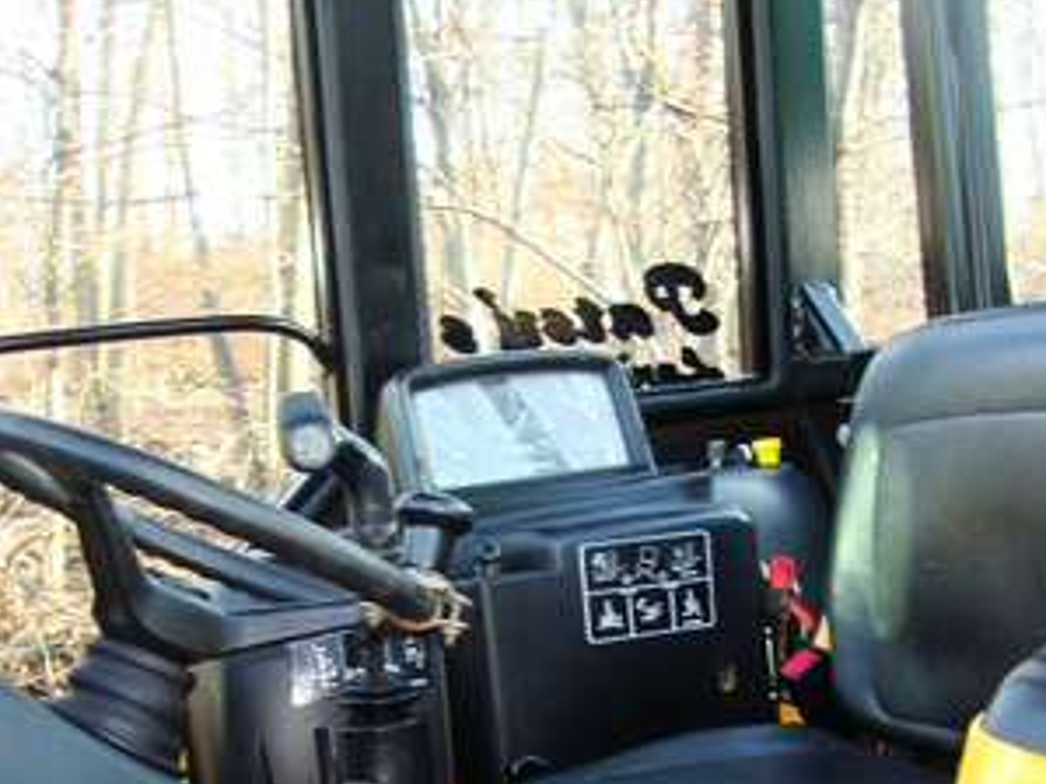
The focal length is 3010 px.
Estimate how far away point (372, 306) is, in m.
3.560
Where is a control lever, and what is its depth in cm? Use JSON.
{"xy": [341, 463], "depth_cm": 301.3}
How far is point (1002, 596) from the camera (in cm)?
297.6
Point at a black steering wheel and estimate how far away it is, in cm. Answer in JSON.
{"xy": [183, 495], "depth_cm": 241.4}
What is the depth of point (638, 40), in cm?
408.8
